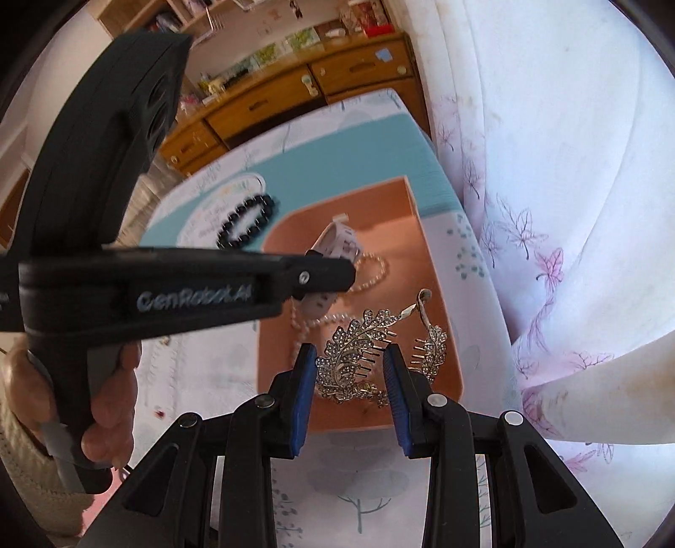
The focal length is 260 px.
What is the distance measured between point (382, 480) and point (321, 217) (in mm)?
221

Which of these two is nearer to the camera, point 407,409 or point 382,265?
point 407,409

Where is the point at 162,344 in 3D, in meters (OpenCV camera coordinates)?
(-0.262, 0.078, 0.289)

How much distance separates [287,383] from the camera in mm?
90

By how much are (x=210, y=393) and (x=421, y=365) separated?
217mm

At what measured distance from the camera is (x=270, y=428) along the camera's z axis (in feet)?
0.23

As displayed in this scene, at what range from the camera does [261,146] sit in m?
0.44

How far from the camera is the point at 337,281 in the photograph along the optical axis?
135 mm

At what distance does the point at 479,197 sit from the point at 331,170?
0.38 m

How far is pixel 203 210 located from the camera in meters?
0.41

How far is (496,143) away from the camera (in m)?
0.25

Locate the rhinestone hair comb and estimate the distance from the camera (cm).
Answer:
[354,345], 12.7 cm

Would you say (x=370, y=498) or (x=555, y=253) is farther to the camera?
(x=555, y=253)

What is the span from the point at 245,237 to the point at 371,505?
30.8 cm

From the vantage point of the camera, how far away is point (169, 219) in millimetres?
465

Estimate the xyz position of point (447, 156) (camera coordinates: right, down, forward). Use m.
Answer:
(0.280, -0.374, 0.623)

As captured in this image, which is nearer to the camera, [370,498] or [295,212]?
[370,498]

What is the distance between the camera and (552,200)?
0.721 ft
